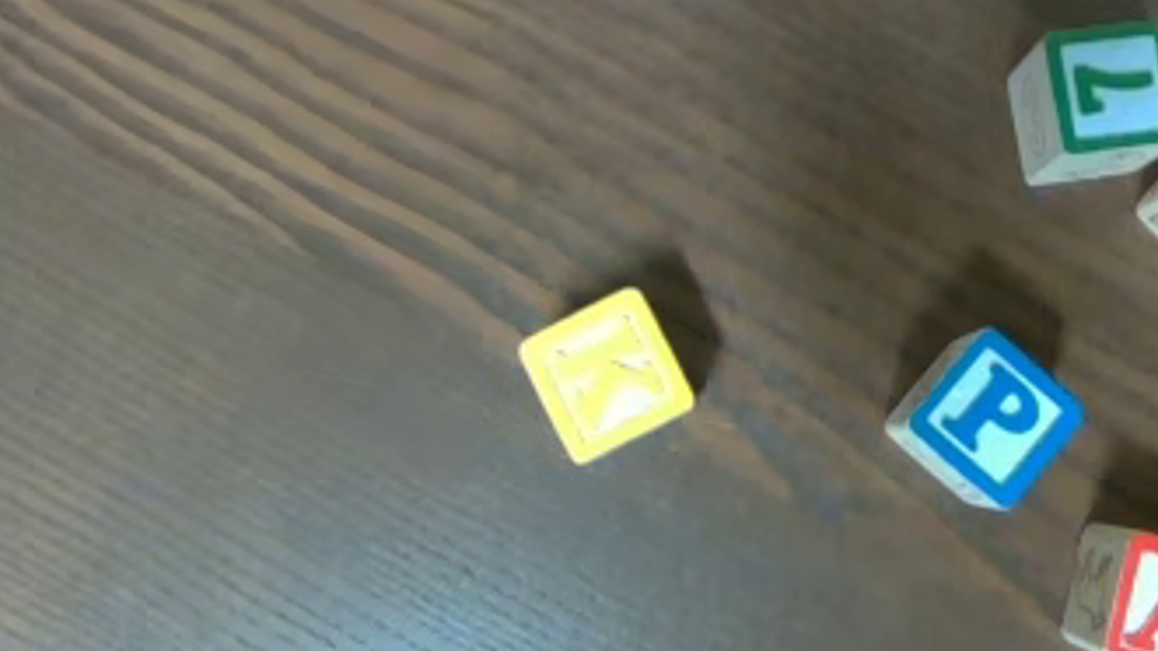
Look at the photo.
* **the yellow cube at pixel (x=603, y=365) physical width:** 2.9 cm
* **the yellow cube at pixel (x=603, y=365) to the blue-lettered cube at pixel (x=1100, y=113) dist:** 12.7 cm
